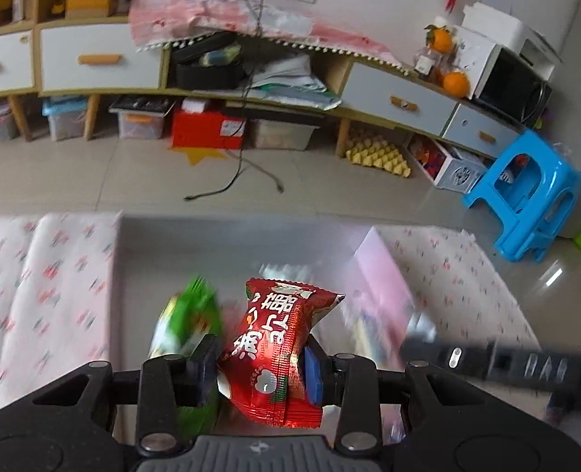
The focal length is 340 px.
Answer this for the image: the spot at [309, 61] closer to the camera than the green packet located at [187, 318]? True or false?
false
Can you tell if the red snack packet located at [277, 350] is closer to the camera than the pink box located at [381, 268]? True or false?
true
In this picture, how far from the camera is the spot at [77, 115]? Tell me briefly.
The camera is 86.3 centimetres from the spot at [77, 115].
